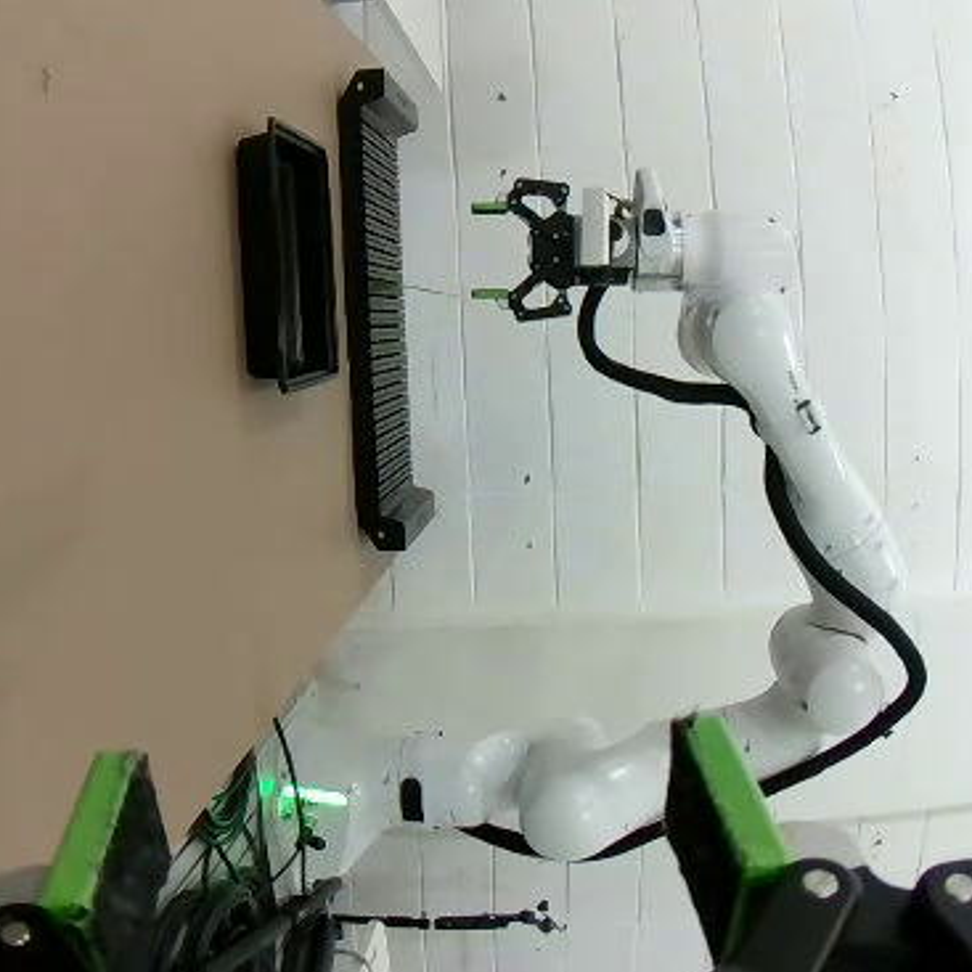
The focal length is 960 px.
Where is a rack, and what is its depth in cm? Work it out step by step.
Pixel: (382, 313)
Opposite edges: (371, 69), (396, 551)
Size in the image = sqrt((396 - 371)**2 + (551 - 69)**2) = 483 px
Real size ~ 47.3 cm
Distance from the camera = focal length * real size / size in the image = 960 * 47.3 / 483 = 94.0 cm
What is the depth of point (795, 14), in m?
1.889
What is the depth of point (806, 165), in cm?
192.4
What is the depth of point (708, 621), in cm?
204.8
